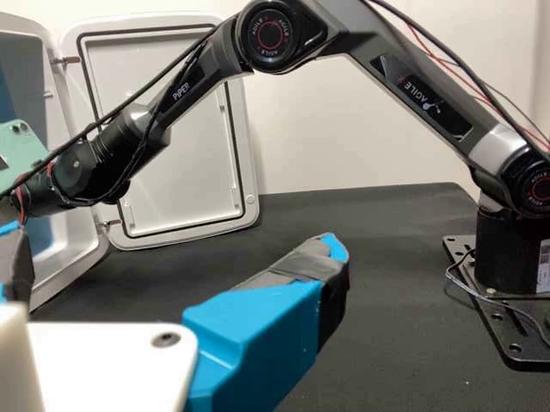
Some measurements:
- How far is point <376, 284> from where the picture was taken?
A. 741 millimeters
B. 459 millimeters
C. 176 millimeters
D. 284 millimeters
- B.
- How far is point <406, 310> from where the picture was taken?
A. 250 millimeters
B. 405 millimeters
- B.
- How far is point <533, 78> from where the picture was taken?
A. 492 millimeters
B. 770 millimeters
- B.
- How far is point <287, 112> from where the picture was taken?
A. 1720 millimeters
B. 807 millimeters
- B.
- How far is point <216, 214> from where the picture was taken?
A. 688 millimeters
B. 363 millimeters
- A.
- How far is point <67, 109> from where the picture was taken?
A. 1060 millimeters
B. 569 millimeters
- B.
